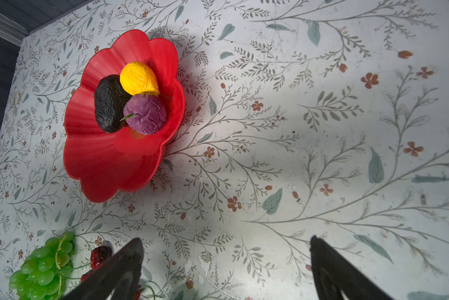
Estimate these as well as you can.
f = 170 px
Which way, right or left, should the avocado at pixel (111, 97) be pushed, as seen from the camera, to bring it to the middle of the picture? Right
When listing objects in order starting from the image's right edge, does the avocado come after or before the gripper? After
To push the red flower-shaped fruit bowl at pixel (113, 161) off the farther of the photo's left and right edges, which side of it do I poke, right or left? Left
